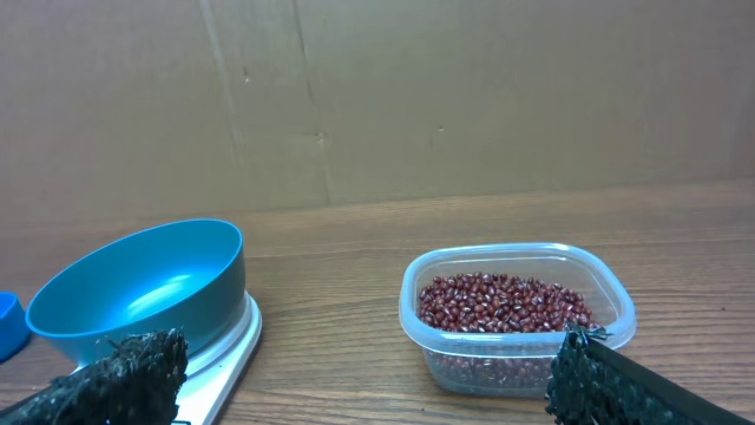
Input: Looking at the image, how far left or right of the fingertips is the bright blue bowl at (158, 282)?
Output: left 22.7 centimetres
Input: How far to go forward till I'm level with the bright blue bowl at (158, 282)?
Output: 25.7 centimetres
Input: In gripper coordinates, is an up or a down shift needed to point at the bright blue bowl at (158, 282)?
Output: down
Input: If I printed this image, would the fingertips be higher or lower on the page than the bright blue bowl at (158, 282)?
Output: lower
